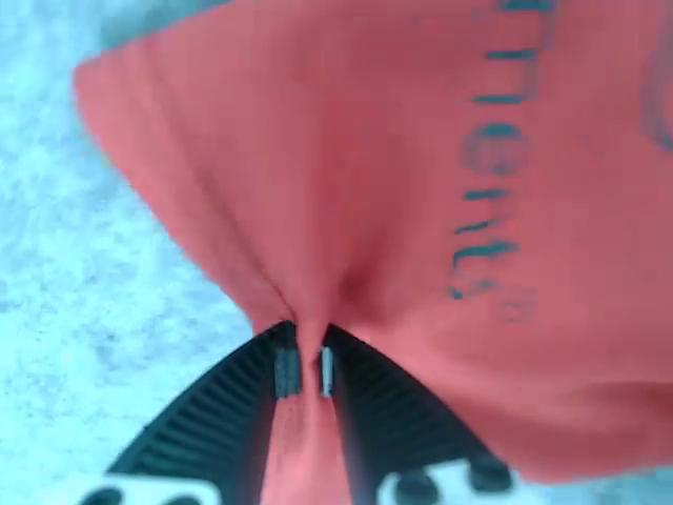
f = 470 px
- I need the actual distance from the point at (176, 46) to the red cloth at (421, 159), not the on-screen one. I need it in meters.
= 0.056
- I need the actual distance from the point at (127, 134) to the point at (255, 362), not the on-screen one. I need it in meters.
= 0.057
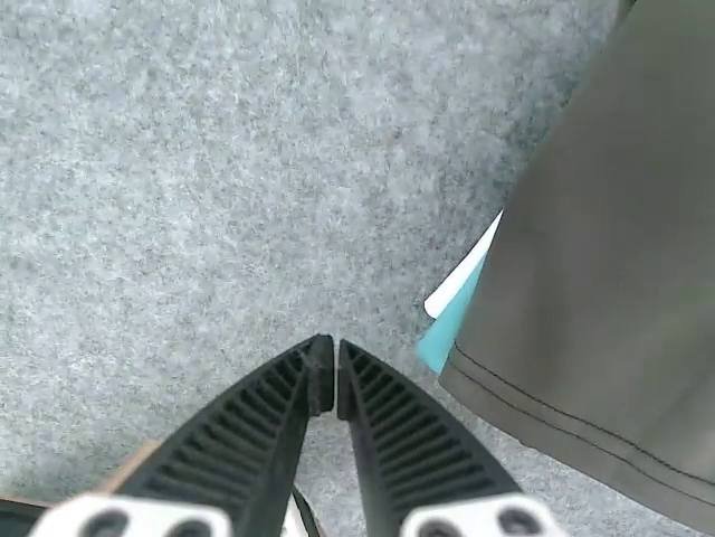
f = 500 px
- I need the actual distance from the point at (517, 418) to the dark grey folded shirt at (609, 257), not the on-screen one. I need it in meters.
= 0.071
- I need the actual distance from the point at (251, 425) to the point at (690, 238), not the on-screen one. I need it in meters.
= 0.161
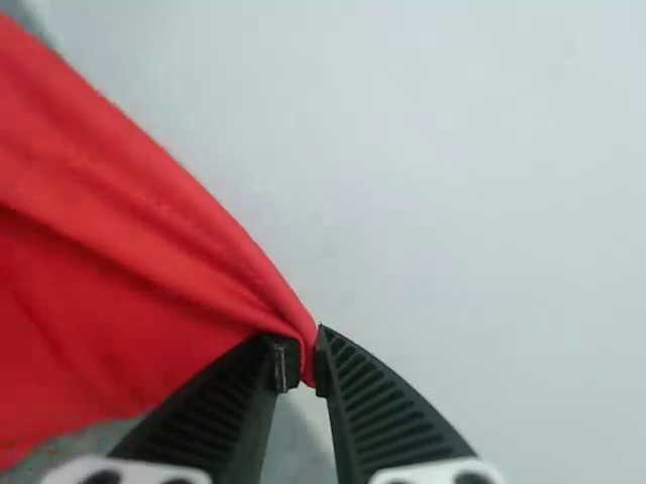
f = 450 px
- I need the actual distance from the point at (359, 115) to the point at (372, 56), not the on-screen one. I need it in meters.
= 0.030
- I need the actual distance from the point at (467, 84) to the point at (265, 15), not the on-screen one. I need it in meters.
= 0.105
